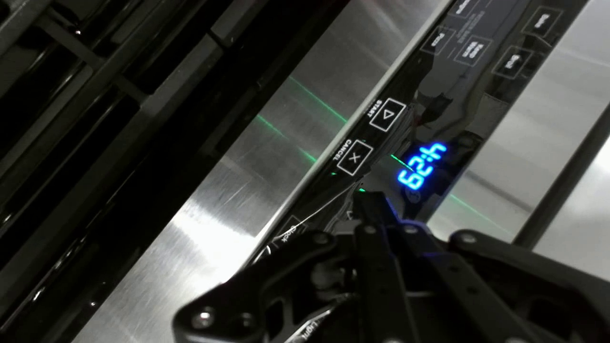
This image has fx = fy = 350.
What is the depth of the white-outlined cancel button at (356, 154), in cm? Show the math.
Physical size ~ 1.9 cm
Endpoints: (344, 171), (365, 143)
Size in the image = sqrt((365 - 344)**2 + (171 - 143)**2) = 35 px
Distance from the camera = focal length * physical size / size in the image = 350 * 1.9 / 35 = 19.0 cm
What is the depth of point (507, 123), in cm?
16.9
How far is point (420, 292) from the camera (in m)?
0.100
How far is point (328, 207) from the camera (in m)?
0.186
